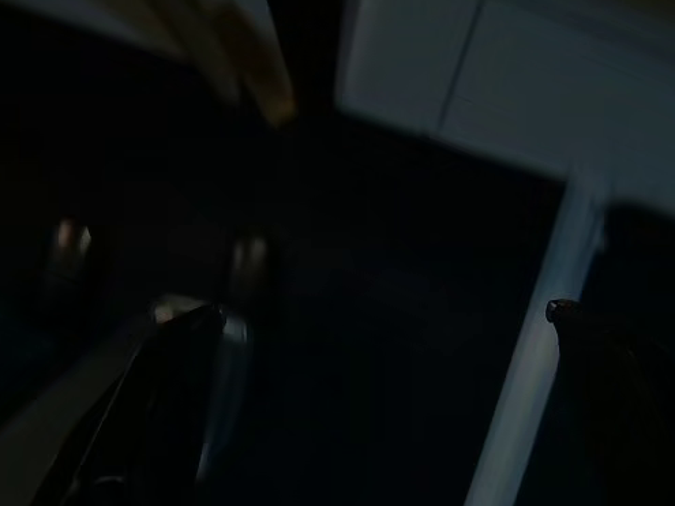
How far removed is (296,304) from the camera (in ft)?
2.122

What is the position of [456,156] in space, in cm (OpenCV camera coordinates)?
(13.9, -11.4, 63.6)

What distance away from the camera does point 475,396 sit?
2.188 ft

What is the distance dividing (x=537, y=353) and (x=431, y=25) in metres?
0.412

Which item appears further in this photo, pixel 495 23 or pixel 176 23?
pixel 495 23

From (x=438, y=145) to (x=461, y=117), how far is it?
0.042m

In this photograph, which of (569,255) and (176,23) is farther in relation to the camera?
(569,255)

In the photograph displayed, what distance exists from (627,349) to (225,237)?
57.5 centimetres

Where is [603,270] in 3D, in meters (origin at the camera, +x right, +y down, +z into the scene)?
(0.320, 0.022, 0.649)

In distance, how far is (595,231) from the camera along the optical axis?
64.5 cm

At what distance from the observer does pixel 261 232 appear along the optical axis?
0.634 metres

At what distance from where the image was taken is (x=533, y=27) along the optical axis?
629mm

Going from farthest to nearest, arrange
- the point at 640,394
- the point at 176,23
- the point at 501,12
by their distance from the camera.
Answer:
the point at 501,12 → the point at 176,23 → the point at 640,394

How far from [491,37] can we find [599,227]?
0.259 m

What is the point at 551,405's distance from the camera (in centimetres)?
66.9

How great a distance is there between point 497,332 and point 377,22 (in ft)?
1.288

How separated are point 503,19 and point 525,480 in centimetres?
56.3

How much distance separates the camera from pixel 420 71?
2.057 feet

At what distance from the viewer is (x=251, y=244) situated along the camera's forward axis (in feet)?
2.084

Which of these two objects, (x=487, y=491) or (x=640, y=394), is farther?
(x=487, y=491)

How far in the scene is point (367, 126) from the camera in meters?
0.629

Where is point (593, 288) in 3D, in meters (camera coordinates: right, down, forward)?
(0.309, 0.043, 0.651)

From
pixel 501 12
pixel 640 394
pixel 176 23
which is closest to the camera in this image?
pixel 640 394
